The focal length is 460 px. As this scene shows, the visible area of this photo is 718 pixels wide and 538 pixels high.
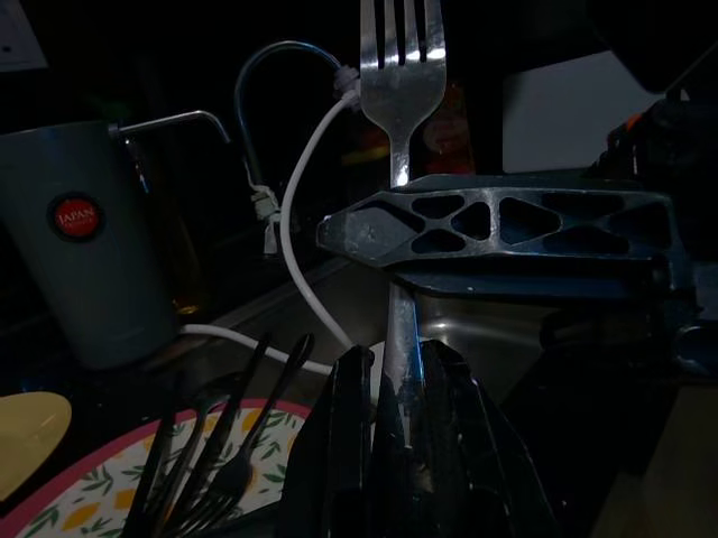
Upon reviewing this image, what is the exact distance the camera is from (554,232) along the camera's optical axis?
0.094 meters

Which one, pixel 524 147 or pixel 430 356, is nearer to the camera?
pixel 430 356

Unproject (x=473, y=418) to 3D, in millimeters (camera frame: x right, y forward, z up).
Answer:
(19, 80, -26)

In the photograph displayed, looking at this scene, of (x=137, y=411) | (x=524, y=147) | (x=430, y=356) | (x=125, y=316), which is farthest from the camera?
(x=524, y=147)

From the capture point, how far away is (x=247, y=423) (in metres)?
0.297

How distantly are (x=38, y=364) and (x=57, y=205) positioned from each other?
200mm

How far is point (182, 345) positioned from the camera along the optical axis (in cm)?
49.3

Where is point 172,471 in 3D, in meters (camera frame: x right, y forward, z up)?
(-0.115, 0.264, -0.119)

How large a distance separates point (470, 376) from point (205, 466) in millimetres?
231

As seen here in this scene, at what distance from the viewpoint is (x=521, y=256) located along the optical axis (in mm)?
93

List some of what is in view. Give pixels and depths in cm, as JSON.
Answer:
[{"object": "fork", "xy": [402, 68], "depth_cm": 13.2}]

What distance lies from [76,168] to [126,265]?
0.320 ft

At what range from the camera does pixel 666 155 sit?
10.9cm

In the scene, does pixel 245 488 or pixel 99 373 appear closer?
pixel 245 488

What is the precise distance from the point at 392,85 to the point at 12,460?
0.368m

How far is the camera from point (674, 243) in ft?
0.304

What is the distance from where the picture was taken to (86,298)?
1.376 feet

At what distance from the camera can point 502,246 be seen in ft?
0.305
